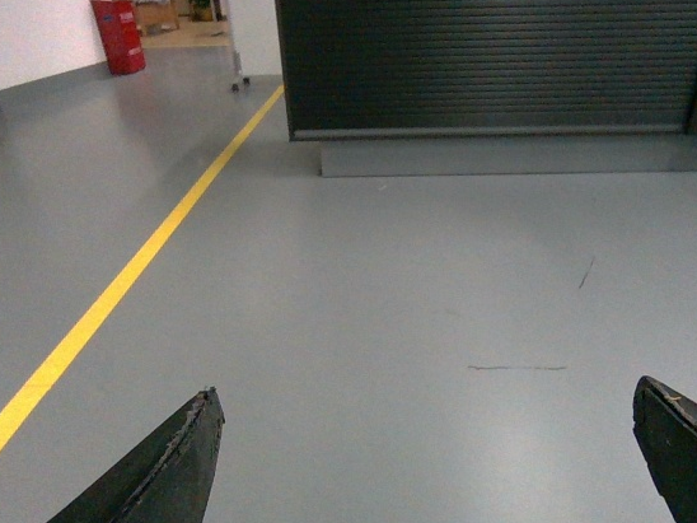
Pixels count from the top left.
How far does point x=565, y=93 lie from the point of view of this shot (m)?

roughly 1.631 m

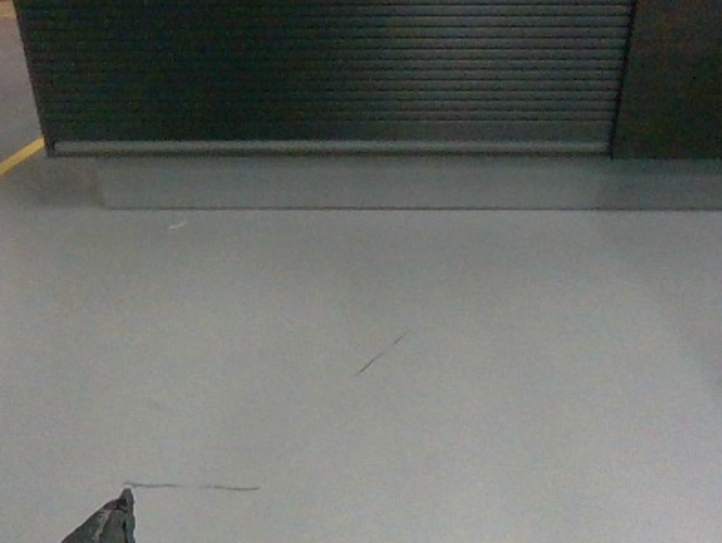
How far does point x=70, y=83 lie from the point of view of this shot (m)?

roughly 1.720 m

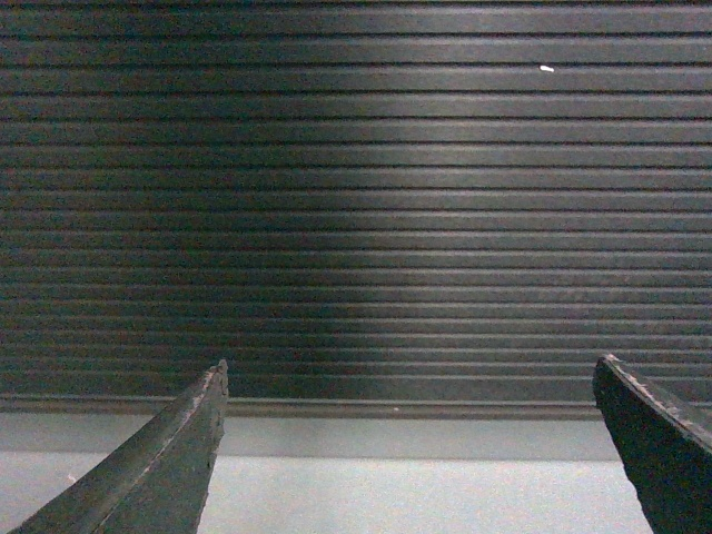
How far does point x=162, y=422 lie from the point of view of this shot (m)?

roughly 0.080 m

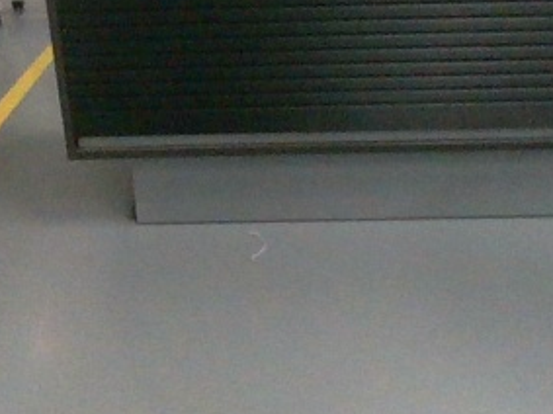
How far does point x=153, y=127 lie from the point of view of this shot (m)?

roughly 1.290 m

